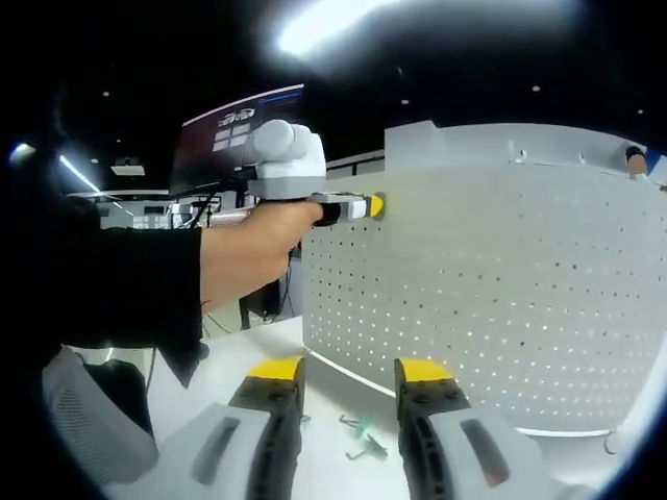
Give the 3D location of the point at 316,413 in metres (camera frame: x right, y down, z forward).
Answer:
(-0.047, 0.247, 0.280)

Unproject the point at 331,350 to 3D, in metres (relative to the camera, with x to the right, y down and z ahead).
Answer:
(-0.029, 0.193, 0.419)

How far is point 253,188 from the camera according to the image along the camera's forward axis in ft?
0.637

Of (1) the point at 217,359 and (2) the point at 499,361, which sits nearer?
(2) the point at 499,361

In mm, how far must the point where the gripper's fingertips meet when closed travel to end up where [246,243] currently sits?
120

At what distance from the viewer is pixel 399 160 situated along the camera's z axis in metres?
2.827

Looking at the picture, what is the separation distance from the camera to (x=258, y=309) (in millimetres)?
2458

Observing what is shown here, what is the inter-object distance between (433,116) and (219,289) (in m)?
3.082

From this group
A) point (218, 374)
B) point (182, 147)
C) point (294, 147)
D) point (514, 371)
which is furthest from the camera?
point (182, 147)

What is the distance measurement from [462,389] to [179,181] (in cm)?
103.8

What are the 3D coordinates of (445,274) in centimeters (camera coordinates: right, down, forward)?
(12.9, 2.4, 26.6)

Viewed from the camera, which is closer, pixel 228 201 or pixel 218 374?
pixel 218 374

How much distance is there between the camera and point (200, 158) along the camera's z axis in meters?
0.625

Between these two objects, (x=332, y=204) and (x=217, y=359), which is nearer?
(x=332, y=204)

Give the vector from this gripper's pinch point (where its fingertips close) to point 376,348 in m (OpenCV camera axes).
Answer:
(0.040, 0.100, 0.218)

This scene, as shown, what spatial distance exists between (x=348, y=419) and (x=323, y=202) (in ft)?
1.011

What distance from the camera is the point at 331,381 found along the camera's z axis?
369mm

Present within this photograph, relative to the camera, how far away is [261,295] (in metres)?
2.435

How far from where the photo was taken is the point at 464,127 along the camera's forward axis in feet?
7.246

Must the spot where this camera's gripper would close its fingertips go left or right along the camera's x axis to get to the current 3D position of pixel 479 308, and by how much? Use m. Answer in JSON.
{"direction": "right", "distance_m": 0.156}

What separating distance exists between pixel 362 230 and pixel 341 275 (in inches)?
3.55

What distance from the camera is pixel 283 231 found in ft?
0.616

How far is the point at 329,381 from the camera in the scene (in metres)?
0.367

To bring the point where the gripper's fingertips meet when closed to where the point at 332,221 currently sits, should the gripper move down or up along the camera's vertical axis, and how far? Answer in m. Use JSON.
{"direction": "up", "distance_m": 0.092}

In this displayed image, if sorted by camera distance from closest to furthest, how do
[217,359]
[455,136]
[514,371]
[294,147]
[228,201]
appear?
[294,147]
[514,371]
[217,359]
[455,136]
[228,201]

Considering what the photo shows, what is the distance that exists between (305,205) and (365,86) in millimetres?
2673

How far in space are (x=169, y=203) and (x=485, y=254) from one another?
6.465 m
